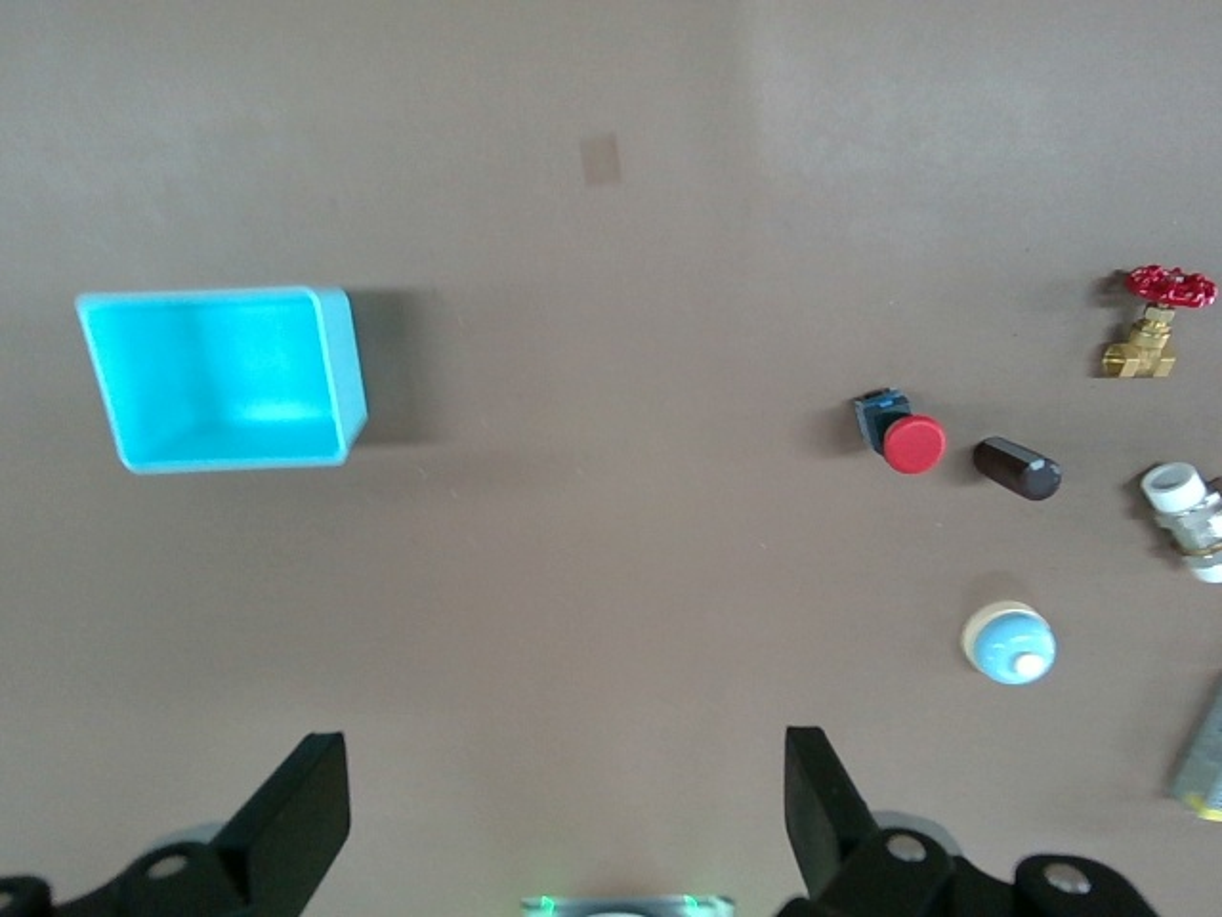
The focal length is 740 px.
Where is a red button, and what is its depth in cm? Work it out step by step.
Position in the image: (913, 440)
Opposite edges: (883, 444), (946, 444)
Size in pixels = 946 - 883 = 63 px
Physical size ≈ 3.9 cm
Depth = focal length × physical size / size in pixels = 740 × 3.9 / 63 = 45.8 cm
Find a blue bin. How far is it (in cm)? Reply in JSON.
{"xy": [218, 381], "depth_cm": 51.9}
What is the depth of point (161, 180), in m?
0.475
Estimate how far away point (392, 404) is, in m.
0.527
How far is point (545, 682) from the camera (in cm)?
60.6
